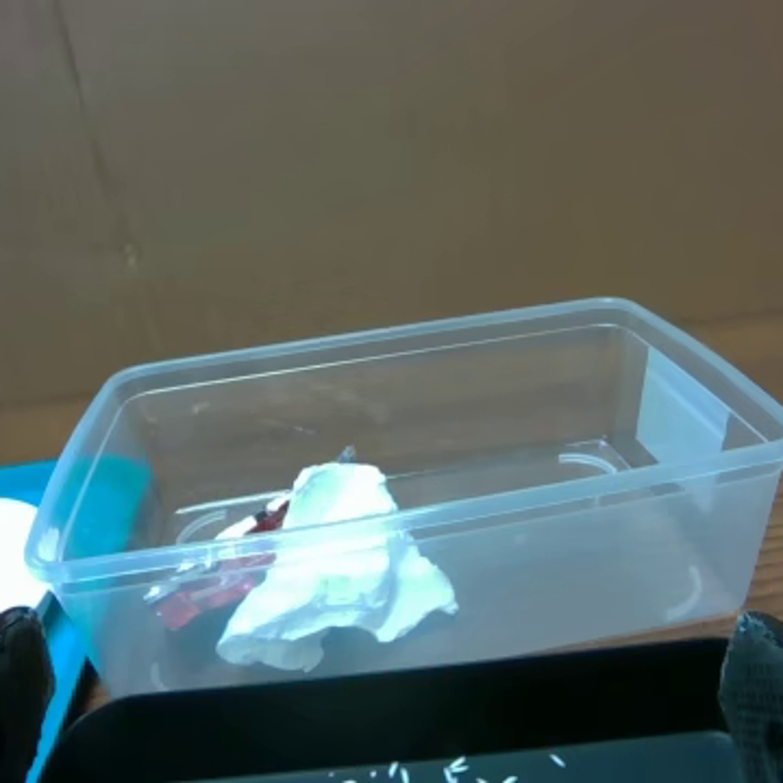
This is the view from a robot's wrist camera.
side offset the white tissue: left: 0.5 in
